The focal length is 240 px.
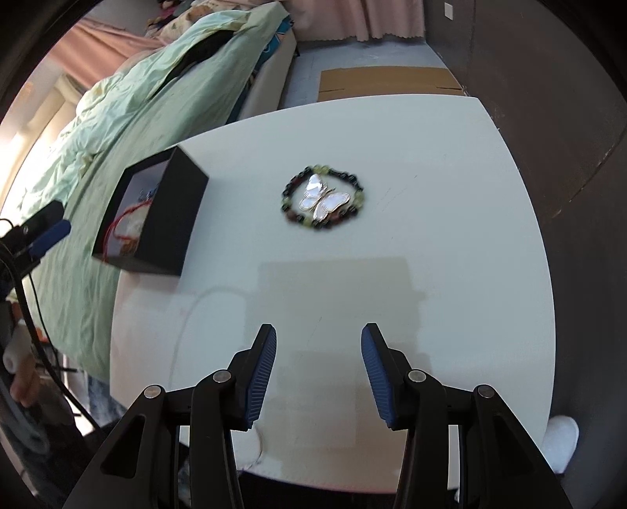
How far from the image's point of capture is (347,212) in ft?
0.58

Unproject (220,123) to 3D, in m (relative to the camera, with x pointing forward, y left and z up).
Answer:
(0.437, 0.217, 0.327)

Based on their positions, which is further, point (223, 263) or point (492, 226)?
point (223, 263)

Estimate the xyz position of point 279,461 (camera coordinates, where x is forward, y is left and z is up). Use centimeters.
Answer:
(13.4, 2.8, -14.0)

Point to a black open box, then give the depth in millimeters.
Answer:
[184,219], 205 millimeters

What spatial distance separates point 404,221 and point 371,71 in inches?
47.05

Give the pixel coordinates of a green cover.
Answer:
(129, 129)

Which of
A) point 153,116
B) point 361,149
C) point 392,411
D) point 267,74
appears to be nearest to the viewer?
point 392,411

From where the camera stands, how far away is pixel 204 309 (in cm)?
18.7

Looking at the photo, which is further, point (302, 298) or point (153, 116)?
point (153, 116)

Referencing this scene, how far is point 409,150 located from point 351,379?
18.7 centimetres

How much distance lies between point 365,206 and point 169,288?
194mm

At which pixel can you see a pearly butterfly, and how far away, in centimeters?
(322, 198), 18.8 centimeters

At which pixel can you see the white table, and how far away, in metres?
(431,274), 0.150 metres

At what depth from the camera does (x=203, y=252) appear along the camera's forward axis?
205 millimetres

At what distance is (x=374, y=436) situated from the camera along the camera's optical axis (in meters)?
0.13

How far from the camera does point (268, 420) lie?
0.15m

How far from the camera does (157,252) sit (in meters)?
0.17

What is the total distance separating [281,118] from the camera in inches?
9.27

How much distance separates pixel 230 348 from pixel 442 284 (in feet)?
0.53

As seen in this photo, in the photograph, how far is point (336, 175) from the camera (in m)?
0.19
